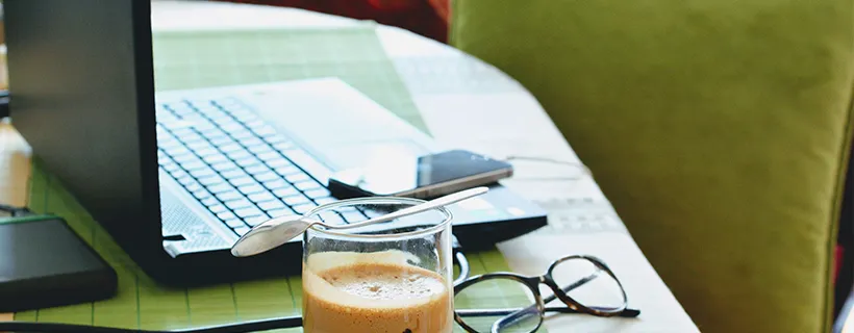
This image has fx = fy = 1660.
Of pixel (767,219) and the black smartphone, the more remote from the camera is pixel (767,219).
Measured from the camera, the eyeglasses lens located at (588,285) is 101.7 centimetres away.
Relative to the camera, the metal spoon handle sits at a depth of 86.9 centimetres.
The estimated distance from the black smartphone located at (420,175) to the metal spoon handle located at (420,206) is 23.4 centimetres.
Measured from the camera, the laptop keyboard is 112.6 centimetres away.
